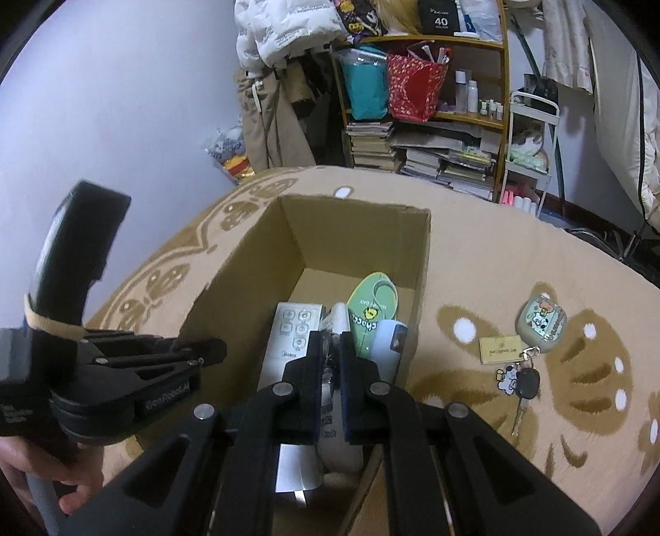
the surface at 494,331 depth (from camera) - 219 millimetres
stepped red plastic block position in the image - Not found
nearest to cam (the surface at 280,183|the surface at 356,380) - The surface at 356,380
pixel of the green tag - 369,309
